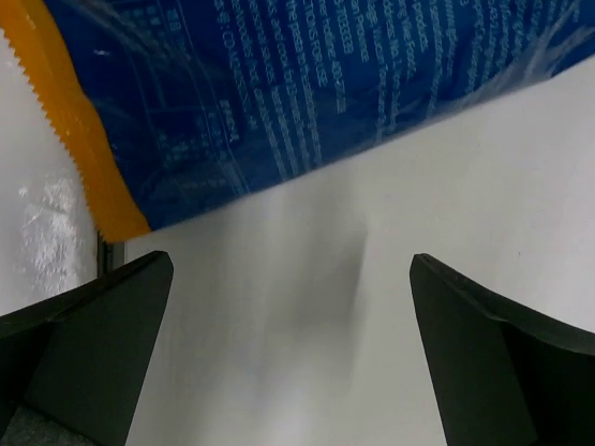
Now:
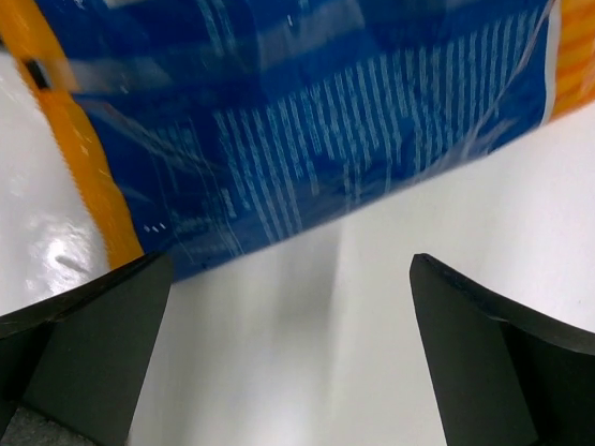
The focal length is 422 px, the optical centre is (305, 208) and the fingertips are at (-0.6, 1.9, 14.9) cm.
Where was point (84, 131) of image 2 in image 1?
[38, 18]
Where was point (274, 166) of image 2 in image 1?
[290, 67]
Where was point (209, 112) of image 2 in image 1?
out of view
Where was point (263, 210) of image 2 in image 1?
[273, 131]
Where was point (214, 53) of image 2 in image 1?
out of view
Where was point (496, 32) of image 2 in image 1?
out of view
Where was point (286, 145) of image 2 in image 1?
[307, 35]
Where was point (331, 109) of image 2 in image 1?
out of view
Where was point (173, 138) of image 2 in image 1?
[154, 24]
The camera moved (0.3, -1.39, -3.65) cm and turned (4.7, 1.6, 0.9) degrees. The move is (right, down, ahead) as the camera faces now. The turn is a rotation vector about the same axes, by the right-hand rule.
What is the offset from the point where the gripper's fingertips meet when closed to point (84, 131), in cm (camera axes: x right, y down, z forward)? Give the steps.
Match in image 1: (38, 18)
Lens distortion: small
With the camera's turn undone = (38, 18) rotated by (-4.7, -1.6, -0.9) degrees = (28, 59)
Shift in y = 59 - 131 = -72 px
Pixels from centre = 59 - 208 = -149 px
Depth = (focal length × move down - pixels from centre × move ahead) / shift = (422 × (-1.39) - (-149) × (-3.65)) / (-72) = (-586.58 - 543.85) / (-72) = -1130.43 / (-72) = 15.7 cm
Right of the camera = (x - centre x) × depth / focal length = (84 - 305) × 15.7 / 422 = -8.2 cm
Down from the camera = (y - centre y) × depth / focal length = (131 - 208) × 15.7 / 422 = -2.9 cm
From the fingertips = (right, down, depth) - fingertips = (-8.2, -2.9, 15.7) - (-0.6, 1.9, 14.9) = (-7.6, -4.8, 0.8) cm
Is that point where the fingertips would close? no
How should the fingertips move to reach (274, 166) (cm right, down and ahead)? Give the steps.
Match in image 1: (290, 67)
Lens distortion: small
With the camera's turn undone = (290, 67) rotated by (-4.7, -1.6, -0.9) degrees = (277, 105)
Shift in y = 105 - 166 = -61 px
Pixels from centre = 105 - 208 = -103 px
Depth = (focal length × move down - pixels from centre × move ahead) / shift = (422 × (-1.39) - (-103) × (-3.65)) / (-61) = (-586.58 - 375.95) / (-61) = -962.53 / (-61) = 15.8 cm
Right of the camera = (x - centre x) × depth / focal length = (274 - 305) × 15.8 / 422 = -1.2 cm
Down from the camera = (y - centre y) × depth / focal length = (166 - 208) × 15.8 / 422 = -1.6 cm
From the fingertips = (right, down, depth) - fingertips = (-1.2, -1.6, 15.8) - (-0.6, 1.9, 14.9) = (-0.6, -3.5, 0.9) cm
Is that point where the fingertips would close? no
